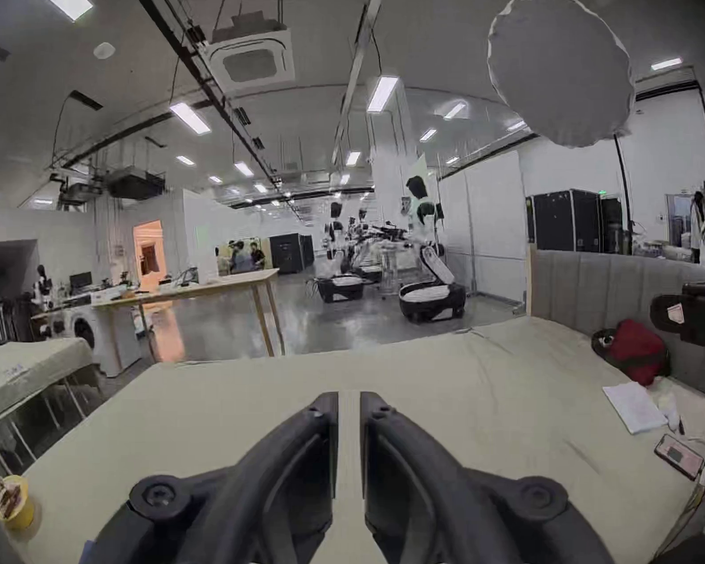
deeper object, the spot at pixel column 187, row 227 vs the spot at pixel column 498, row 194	The spot at pixel column 187, row 227
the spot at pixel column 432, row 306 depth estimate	2.50 m
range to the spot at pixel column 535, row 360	0.72 m
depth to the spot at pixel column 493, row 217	2.78 m
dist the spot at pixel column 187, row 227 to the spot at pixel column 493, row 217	6.95 m
